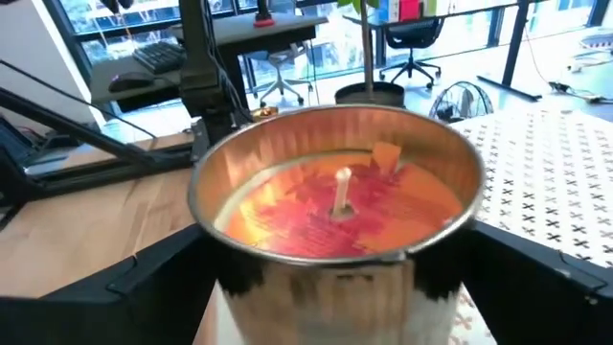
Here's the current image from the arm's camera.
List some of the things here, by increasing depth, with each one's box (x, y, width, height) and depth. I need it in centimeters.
- black plant pot: [335, 81, 69, 27]; 52.6 cm
- black computer mouse: [108, 72, 47, 20]; 88.6 cm
- black desk: [90, 13, 238, 98]; 98.3 cm
- round black fan: [429, 81, 64, 43]; 160.7 cm
- office chair: [379, 18, 65, 71]; 288.4 cm

